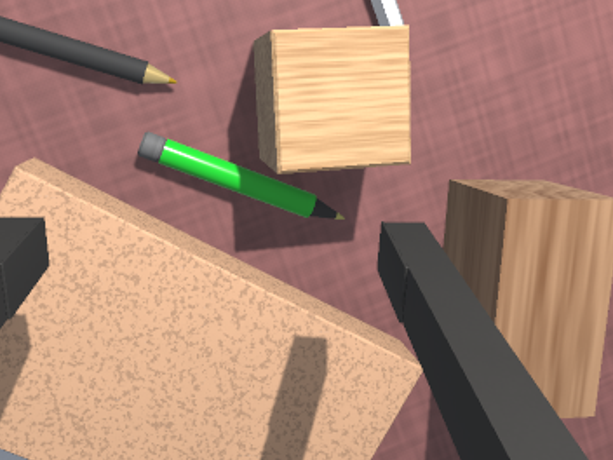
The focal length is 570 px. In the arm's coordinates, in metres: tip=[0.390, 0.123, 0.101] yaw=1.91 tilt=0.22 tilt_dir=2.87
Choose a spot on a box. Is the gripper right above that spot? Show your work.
Box: pixel (173, 359)
Spot straight below the gripper: (202, 191)
Gap right in the picture ≈ -0.012 m
Gap up in the picture ≈ -0.058 m
Picture right, in the arm's axes = (cos(yaw), sin(yaw)) = (cos(1.91), sin(1.91)) = (-0.333, 0.943)
Picture up, in the arm's axes = (-sin(yaw), cos(yaw)) = (-0.943, -0.333)
Move = gap right × picture right + gap up × picture up = -0.012 × (-0.333, 0.943) + (-0.058) × (-0.943, -0.333) = (0.059, 0.008) m
Target = tip + move = (0.390, 0.123) + (0.059, 0.008) = (0.449, 0.131) m
Distance to move = √(0.059² + 0.008²) = 0.060 m
Lined up (within 0.02 m)? 0.060 ≥ 0.02, so no
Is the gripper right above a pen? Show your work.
Pen: pixel (234, 176)
Spot straight below the gripper: (202, 191)
Gap right in the picture ≈ 0.011 m
Gap up in the picture ≈ 0.008 m
Picture right, in the arm's axes = (cos(yaw), sin(yaw)) = (cos(1.91), sin(1.91)) = (-0.333, 0.943)
Picture up, in the arm's axes = (-sin(yaw), cos(yaw)) = (-0.943, -0.333)
Move = gap right × picture right + gap up × picture up = 0.011 × (-0.333, 0.943) + 0.008 × (-0.943, -0.333) = (-0.011, 0.008) m
Target = tip + move = (0.390, 0.123) + (-0.011, 0.008) = (0.379, 0.131) m
Distance to move = √((-0.011)² + 0.008²) = 0.014 m
Lined up (within 0.02 m)? 0.014 < 0.02, so yes
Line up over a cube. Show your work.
Cube: pixel (333, 98)
Spot straight below the gripper: (202, 191)
Gap right in the picture ≈ 0.040 m
Gap up in the picture ≈ 0.039 m
Picture right, in the arm's axes = (cos(yaw), sin(yaw)) = (cos(1.91), sin(1.91)) = (-0.333, 0.943)
Picture up, in the arm's axes = (-sin(yaw), cos(yaw)) = (-0.943, -0.333)
Move = gap right × picture right + gap up × picture up = 0.040 × (-0.333, 0.943) + 0.039 × (-0.943, -0.333) = (-0.050, 0.025) m
Target = tip + move = (0.390, 0.123) + (-0.050, 0.025) = (0.340, 0.148) m
Distance to move = √((-0.050)² + 0.025²) = 0.056 m
Lined up before moving (within 0.02 m)? 0.056 ≥ 0.02, so no
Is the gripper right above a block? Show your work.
Block: pixel (540, 276)
Spot straight below the gripper: (202, 191)
Gap right in the picture ≈ 0.121 m
Gap up in the picture ≈ -0.025 m
Picture right, in the arm's axes = (cos(yaw), sin(yaw)) = (cos(1.91), sin(1.91)) = (-0.333, 0.943)
Picture up, in the arm's axes = (-sin(yaw), cos(yaw)) = (-0.943, -0.333)
Move = gap right × picture right + gap up × picture up = 0.121 × (-0.333, 0.943) + (-0.025) × (-0.943, -0.333) = (-0.017, 0.122) m
Target = tip + move = (0.390, 0.123) + (-0.017, 0.122) = (0.373, 0.245) m
Distance to move = √((-0.017)² + 0.122²) = 0.123 m
Lined up (within 0.02 m)? 0.123 ≥ 0.02, so no
